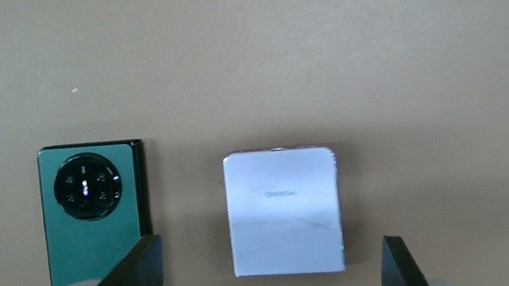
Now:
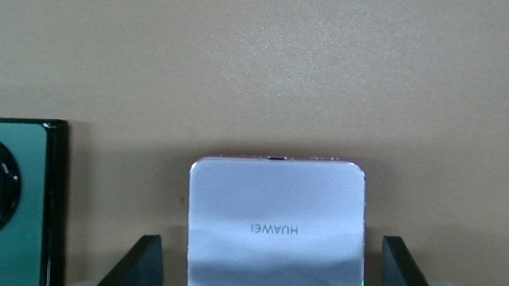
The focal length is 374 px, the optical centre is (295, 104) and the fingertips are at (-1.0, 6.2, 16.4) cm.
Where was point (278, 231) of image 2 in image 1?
[282, 195]
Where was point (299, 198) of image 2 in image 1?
[293, 172]
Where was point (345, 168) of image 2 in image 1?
[320, 151]
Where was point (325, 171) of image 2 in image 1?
[307, 154]
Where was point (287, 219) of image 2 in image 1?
[287, 186]
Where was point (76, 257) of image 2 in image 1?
[158, 224]
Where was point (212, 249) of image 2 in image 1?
[243, 209]
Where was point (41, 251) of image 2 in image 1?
[139, 221]
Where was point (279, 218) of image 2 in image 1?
[282, 186]
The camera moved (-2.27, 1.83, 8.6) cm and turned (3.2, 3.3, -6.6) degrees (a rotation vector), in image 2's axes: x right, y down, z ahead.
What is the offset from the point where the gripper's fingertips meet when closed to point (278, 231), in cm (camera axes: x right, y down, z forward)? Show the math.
Same point in image 1: (282, 195)
Lens distortion: small
Without the rotation = (282, 195) rotated by (-3.2, -3.3, 6.6) degrees = (248, 214)
Disparity in x = 248 - 278 = -30 px
Pixels from centre = 248 - 295 = -47 px
Depth = (focal length × move right - pixels from centre × move ahead) / disparity = (374 × (-2.27) - (-47) × 8.6) / (-30) = (-848.98 - (-404.2)) / (-30) = -444.78 / (-30) = 14.8 cm
Right of the camera = (x - centre x) × depth / focal length = (278 - 295) × 14.8 / 374 = -0.7 cm
Down from the camera = (y - centre y) × depth / focal length = (231 - 104) × 14.8 / 374 = 5.0 cm
From the fingertips = (right, down, depth) - fingertips = (-0.7, 5.0, 14.8) - (-1.0, 6.2, 16.4) = (0.3, -1.2, -1.6) cm
Between the fingers? maybe
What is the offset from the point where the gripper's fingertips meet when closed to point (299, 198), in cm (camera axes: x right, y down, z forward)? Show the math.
Same point in image 1: (293, 172)
Lens distortion: small
Without the rotation = (293, 172) rotated by (-3.2, -3.3, 6.6) degrees = (262, 192)
Disparity in x = 262 - 299 = -37 px
Pixels from centre = 262 - 295 = -33 px
Depth = (focal length × move right - pixels from centre × move ahead) / disparity = (374 × (-2.27) - (-33) × 8.6) / (-37) = (-848.98 - (-283.8)) / (-37) = -565.18 / (-37) = 15.3 cm
Right of the camera = (x - centre x) × depth / focal length = (299 - 295) × 15.3 / 374 = 0.2 cm
Down from the camera = (y - centre y) × depth / focal length = (198 - 104) × 15.3 / 374 = 3.8 cm
From the fingertips = (right, down, depth) - fingertips = (0.2, 3.8, 15.3) - (-1.0, 6.2, 16.4) = (1.2, -2.4, -1.1) cm
Between the fingers? no
